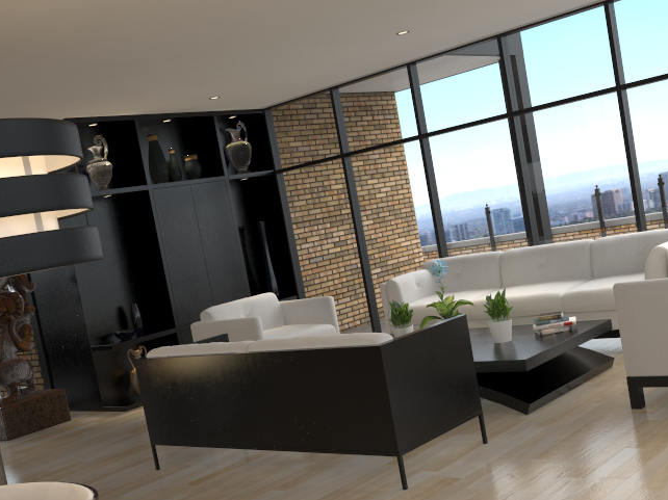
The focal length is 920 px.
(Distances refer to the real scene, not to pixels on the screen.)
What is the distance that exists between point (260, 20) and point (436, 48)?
285 centimetres

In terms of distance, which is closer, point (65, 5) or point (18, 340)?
point (65, 5)

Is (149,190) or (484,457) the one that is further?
(149,190)

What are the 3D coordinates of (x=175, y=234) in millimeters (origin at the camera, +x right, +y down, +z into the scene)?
(-1575, -153, 9074)

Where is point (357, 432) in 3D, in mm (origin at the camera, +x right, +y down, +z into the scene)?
(122, 954, 4739)

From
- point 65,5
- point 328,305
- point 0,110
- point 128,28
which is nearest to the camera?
point 65,5

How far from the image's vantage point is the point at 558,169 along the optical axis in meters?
8.20

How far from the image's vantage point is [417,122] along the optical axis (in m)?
8.98

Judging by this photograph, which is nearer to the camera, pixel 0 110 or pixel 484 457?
pixel 484 457

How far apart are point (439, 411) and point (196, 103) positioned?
5.00m

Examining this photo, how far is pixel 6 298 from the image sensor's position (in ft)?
27.1

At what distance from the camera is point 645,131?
767 cm

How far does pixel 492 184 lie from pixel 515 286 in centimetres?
106

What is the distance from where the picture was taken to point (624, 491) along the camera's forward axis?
405cm

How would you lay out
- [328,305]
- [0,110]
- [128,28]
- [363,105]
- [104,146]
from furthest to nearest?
[363,105] → [104,146] → [328,305] → [0,110] → [128,28]

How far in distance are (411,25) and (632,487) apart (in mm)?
4176

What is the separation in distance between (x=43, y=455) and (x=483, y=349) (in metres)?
3.50

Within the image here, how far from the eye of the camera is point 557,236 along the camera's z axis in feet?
27.2

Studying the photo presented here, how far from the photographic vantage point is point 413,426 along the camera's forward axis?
15.4 ft

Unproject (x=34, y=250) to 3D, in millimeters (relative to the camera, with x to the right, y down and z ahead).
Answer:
(-507, 0, 1540)

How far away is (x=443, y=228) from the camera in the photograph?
29.6ft

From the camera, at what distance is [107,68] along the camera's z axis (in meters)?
6.50

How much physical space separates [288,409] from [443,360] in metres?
0.89
